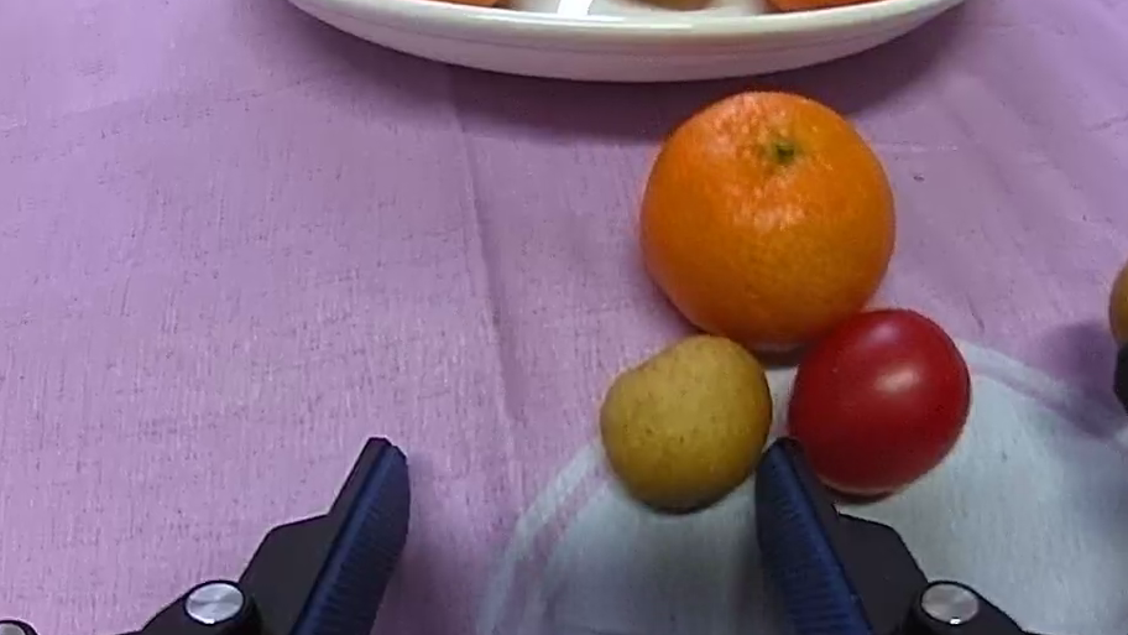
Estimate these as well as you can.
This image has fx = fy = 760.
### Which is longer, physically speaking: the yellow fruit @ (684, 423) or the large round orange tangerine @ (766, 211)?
large round orange tangerine

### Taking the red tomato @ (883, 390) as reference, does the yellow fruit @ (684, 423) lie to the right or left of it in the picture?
left

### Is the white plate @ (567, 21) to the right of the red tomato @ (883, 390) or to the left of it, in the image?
left

